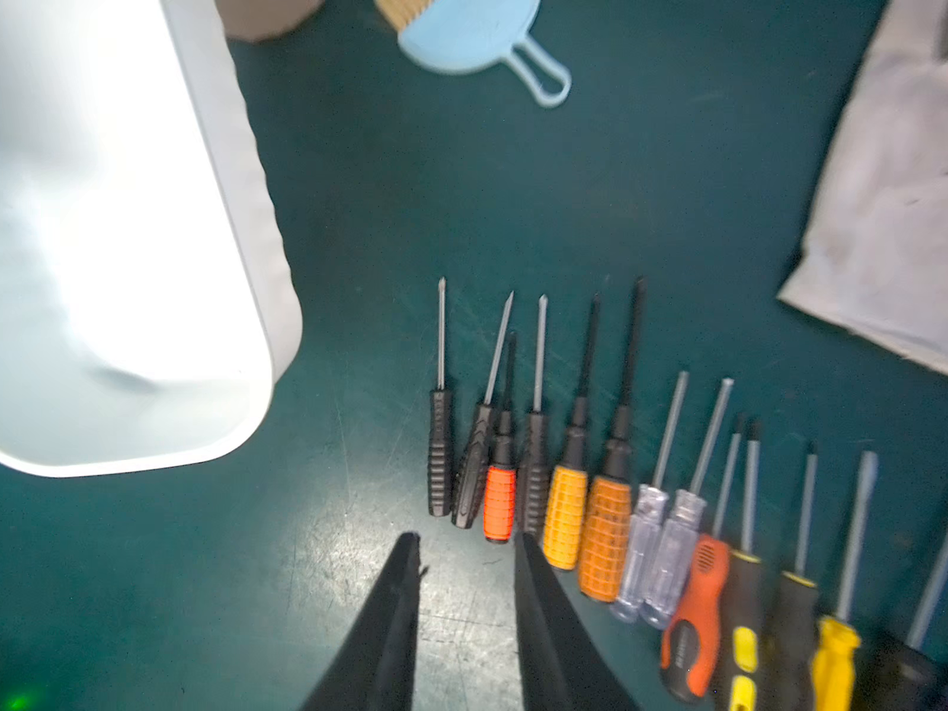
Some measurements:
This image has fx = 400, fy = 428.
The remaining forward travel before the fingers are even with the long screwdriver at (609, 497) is 0.114 metres.
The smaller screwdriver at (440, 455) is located 0.166 metres from the end effector's fingertips.
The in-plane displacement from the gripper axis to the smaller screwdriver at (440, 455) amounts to 0.016 metres to the left and 0.087 metres down.
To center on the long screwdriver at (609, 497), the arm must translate right.
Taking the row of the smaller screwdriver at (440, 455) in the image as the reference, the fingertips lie below it.
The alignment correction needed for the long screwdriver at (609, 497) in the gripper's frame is 0.086 metres to the right and 0.094 metres down.
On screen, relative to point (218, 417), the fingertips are lower.
